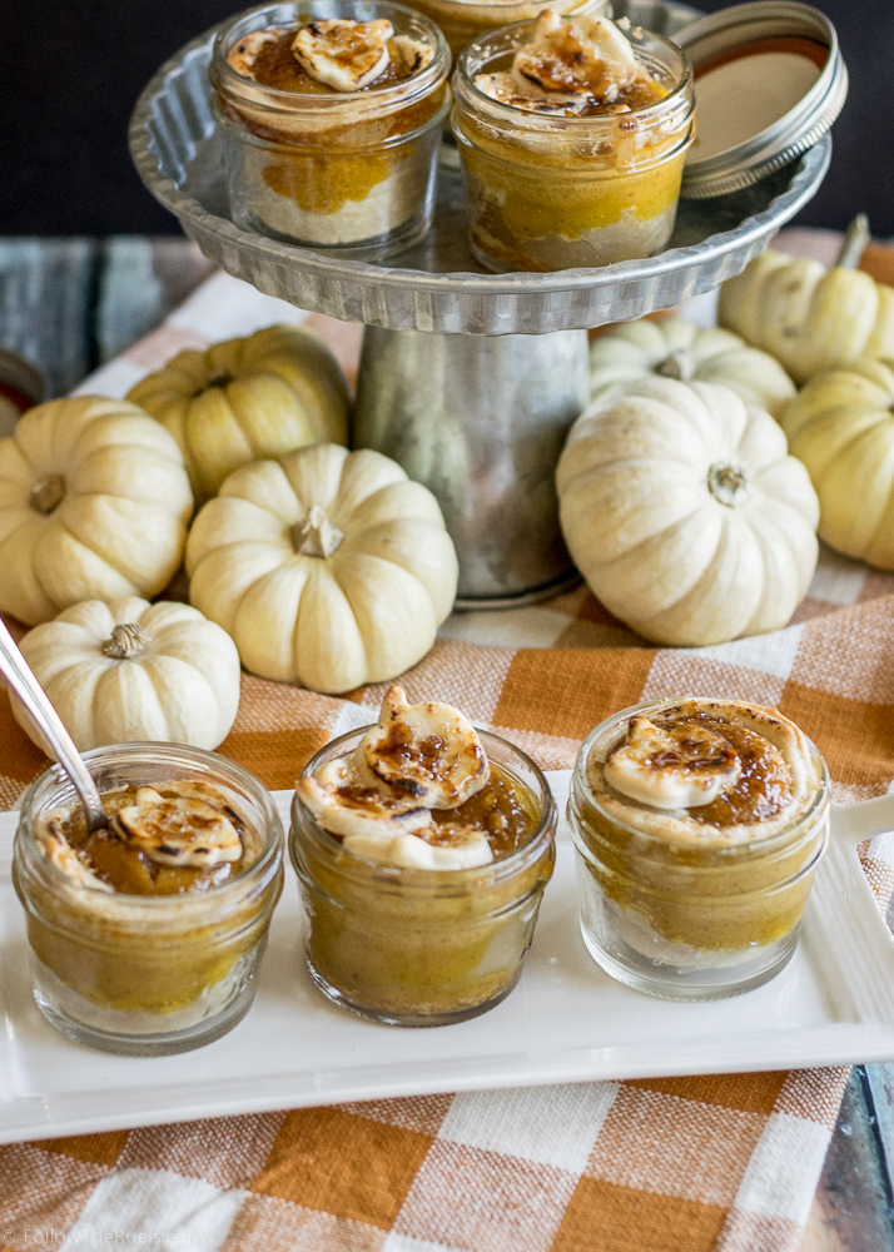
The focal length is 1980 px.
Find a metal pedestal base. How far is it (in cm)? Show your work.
Location: (481, 446)
Edge pixels: (438, 336), (541, 599)
Span in pixels = sqrt((541 - 438)**2 + (599 - 336)**2) = 282 px
Actual span ~ 10.3 cm
Depth = focal length * actual span / span in pixels = 1980 * 10.3 / 282 = 72.3 cm
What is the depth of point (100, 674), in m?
0.619
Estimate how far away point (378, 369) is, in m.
0.719
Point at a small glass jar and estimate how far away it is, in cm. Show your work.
Location: (148, 937)
Edge pixels: (128, 1054), (170, 744)
Span in pixels = sqrt((170 - 128)**2 + (1054 - 744)**2) = 313 px
Actual span ~ 7.8 cm
Depth = focal length * actual span / span in pixels = 1980 * 7.8 / 313 = 49.3 cm
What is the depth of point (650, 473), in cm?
68.0
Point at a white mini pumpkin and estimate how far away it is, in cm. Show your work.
Location: (324, 566)
Edge pixels: (189, 538), (455, 596)
Span in pixels = sqrt((455 - 189)**2 + (596 - 538)**2) = 272 px
Actual span ~ 9.2 cm
Depth = focal length * actual span / span in pixels = 1980 * 9.2 / 272 = 67.0 cm
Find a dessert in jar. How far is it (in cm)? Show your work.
Location: (421, 864)
Edge pixels: (413, 1024), (428, 704)
Span in pixels = sqrt((428 - 413)**2 + (1024 - 704)**2) = 320 px
Actual span ~ 8.2 cm
Depth = focal length * actual span / span in pixels = 1980 * 8.2 / 320 = 50.7 cm
